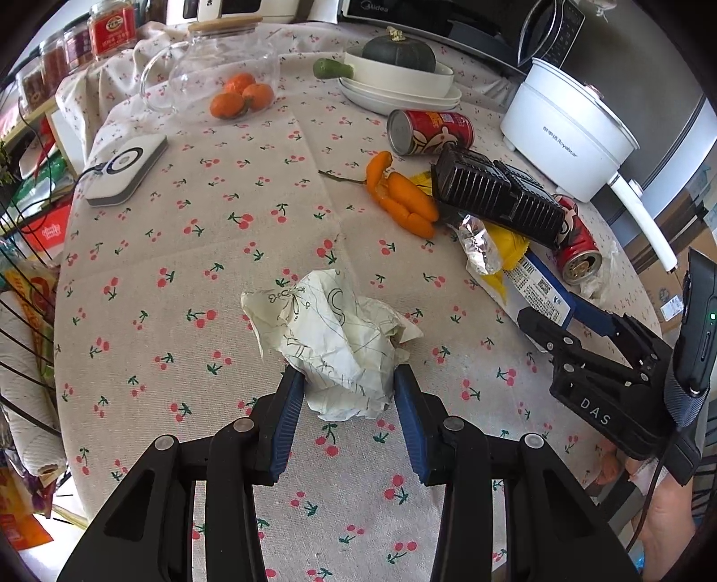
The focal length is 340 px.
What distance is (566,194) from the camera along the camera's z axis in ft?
1.042

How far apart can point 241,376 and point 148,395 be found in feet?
0.190

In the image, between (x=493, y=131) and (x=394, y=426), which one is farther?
(x=493, y=131)

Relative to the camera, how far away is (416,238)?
0.202 meters

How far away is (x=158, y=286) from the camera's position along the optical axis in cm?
14.3

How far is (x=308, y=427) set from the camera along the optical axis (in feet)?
0.419

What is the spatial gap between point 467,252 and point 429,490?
0.154 meters

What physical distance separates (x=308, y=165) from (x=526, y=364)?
237 mm

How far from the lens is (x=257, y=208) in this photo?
0.183 meters

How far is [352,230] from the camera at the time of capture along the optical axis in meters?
0.190

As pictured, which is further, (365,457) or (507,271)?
(507,271)

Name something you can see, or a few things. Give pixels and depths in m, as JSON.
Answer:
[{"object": "tablecloth", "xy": [179, 278], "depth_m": 0.148}]

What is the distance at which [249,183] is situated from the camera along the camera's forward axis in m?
0.194

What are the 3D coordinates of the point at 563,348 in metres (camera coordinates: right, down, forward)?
(0.123, 0.026, 0.122)

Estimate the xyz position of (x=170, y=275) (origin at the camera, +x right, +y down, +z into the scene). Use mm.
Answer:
(-114, -17, 148)

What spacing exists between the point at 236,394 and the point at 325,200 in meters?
0.148

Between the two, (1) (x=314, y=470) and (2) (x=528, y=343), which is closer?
(1) (x=314, y=470)

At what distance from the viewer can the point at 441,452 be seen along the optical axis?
0.061m
